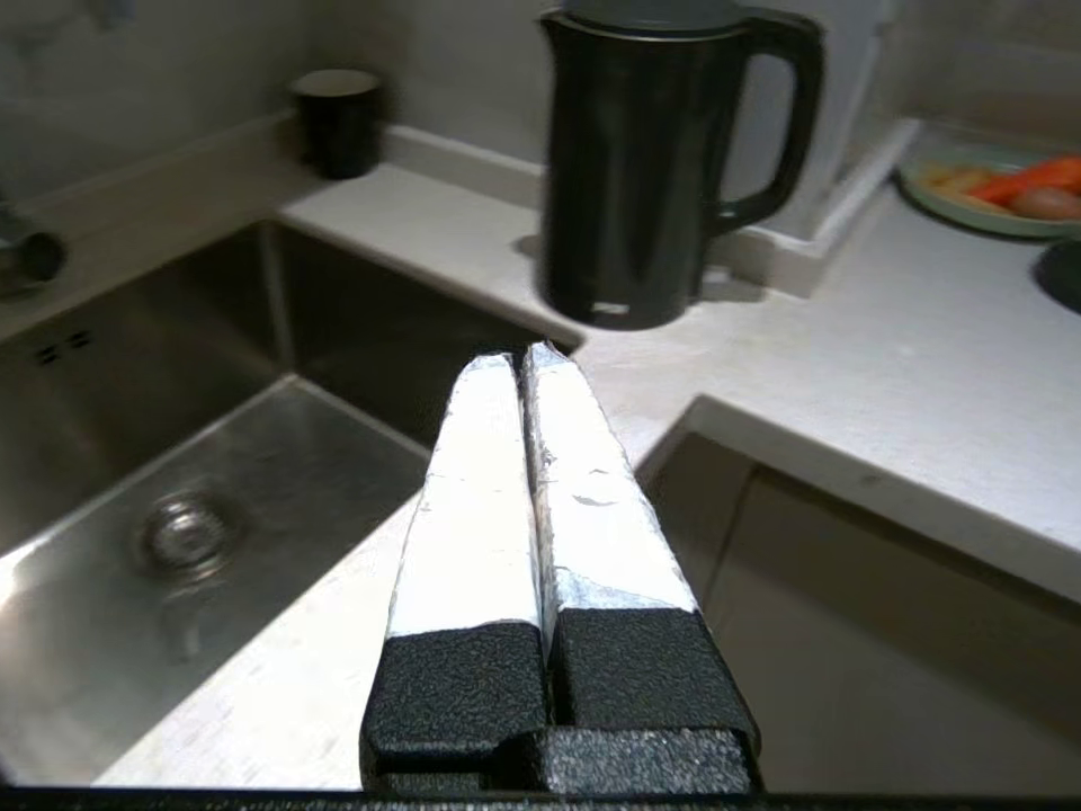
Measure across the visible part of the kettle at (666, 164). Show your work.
Physical size ≈ 18.8 cm
Edge pixels: (548, 163), (802, 166)
Size in pixels = √((802 − 548)² + (166 − 163)²) = 254 px
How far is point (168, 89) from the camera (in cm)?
73.7
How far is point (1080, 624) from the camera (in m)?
0.467
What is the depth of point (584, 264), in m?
0.582
